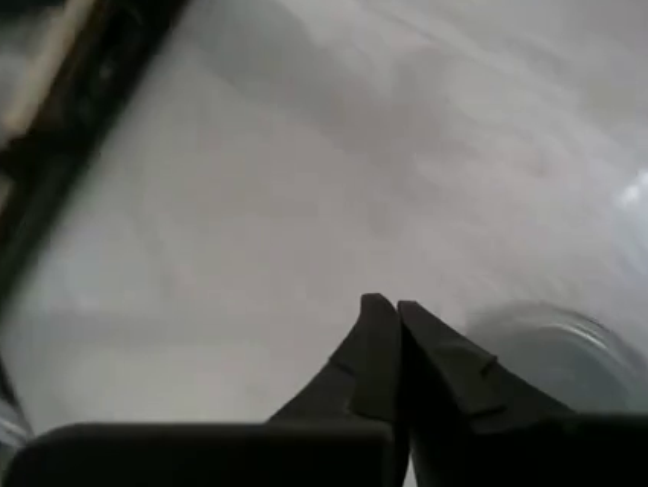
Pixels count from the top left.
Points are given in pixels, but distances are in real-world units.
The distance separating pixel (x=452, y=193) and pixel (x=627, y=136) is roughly 8 cm.
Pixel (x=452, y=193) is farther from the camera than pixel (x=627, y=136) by 4 cm.
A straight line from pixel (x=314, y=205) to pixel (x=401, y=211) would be 6 cm long.
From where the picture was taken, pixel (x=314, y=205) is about 28 cm away.
